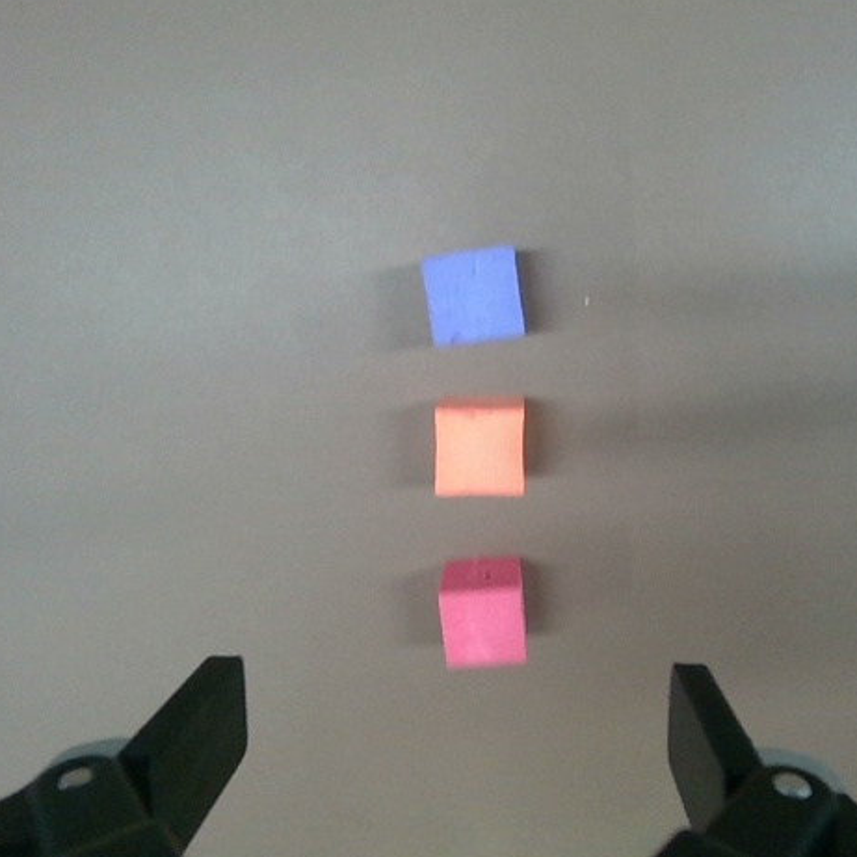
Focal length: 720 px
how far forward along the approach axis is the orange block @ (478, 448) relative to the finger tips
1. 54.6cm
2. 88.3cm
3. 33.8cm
3

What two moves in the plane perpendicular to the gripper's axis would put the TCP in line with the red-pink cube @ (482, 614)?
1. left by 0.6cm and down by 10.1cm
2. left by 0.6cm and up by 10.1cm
1

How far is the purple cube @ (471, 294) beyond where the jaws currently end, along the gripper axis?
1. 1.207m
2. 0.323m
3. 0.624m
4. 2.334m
2

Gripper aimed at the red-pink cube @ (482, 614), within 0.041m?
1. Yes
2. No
2

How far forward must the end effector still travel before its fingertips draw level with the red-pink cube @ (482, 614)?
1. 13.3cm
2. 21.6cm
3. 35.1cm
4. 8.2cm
3

